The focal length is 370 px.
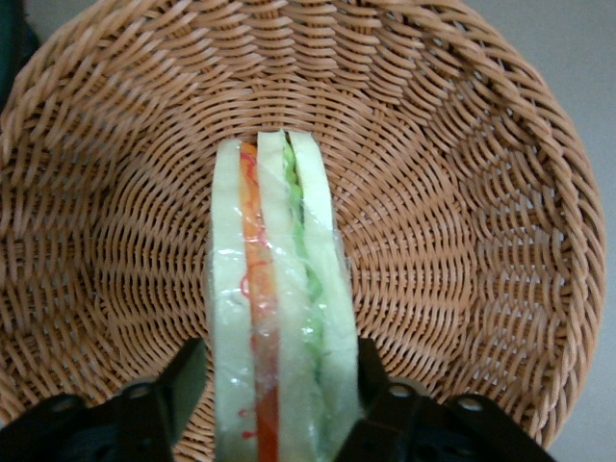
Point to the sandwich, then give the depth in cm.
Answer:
[274, 318], 12.4 cm

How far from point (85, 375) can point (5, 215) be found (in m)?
0.094

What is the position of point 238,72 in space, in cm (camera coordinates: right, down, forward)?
(-3.8, -8.5, 19.3)

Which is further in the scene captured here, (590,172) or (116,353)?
(116,353)

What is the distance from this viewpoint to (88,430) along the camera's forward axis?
104 mm

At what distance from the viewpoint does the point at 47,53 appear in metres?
0.155

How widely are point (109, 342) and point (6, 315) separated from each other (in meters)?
0.054

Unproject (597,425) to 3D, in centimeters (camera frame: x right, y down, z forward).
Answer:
(18.2, 12.1, 23.7)

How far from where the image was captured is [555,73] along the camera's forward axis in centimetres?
20.8

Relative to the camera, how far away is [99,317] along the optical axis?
0.703 feet

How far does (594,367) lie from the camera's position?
231 millimetres

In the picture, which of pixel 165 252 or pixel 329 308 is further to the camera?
pixel 165 252

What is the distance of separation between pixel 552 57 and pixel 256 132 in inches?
6.70

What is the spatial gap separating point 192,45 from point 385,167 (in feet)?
0.363

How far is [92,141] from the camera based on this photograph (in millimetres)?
187

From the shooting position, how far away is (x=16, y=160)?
0.166 metres

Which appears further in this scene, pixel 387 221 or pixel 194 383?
pixel 387 221

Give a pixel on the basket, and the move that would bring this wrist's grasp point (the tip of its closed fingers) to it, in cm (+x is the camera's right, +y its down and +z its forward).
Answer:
(462, 192), offset (9.5, -7.6, 3.9)

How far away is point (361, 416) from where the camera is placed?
118 mm
